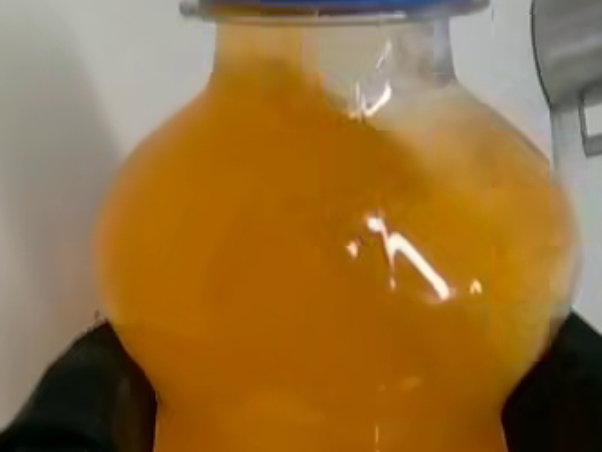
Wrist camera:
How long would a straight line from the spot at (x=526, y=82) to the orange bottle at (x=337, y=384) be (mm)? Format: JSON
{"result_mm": 425}
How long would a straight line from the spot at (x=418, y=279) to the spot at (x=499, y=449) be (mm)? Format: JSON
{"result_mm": 31}
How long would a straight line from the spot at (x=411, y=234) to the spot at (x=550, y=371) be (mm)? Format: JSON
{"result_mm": 27}
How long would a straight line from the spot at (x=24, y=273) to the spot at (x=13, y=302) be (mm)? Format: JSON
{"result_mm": 6}
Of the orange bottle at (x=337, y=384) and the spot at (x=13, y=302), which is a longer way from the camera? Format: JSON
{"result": "spot at (x=13, y=302)"}
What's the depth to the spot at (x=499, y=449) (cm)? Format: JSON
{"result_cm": 9.0}
